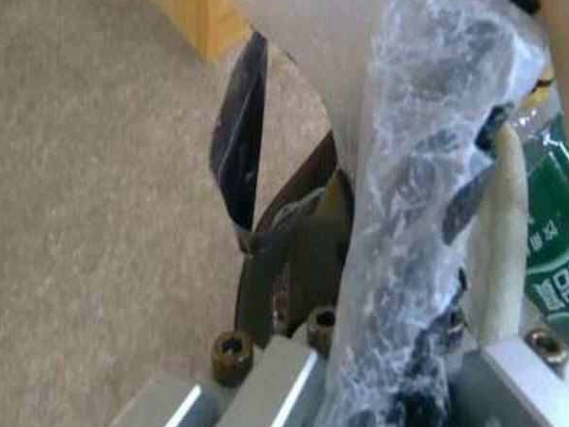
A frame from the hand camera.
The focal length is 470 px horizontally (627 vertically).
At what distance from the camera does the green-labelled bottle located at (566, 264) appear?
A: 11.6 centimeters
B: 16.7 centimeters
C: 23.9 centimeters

B

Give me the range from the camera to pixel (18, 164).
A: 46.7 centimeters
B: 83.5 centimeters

A

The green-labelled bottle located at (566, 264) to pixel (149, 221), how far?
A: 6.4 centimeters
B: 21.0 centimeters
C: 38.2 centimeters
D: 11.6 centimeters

C

